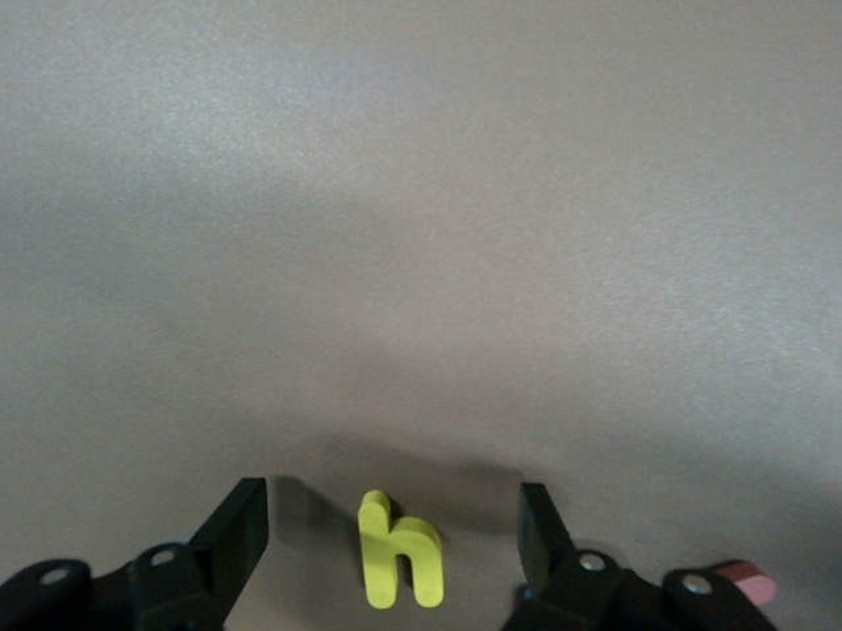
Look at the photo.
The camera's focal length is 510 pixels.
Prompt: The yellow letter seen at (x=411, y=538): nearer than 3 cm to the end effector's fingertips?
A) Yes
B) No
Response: A

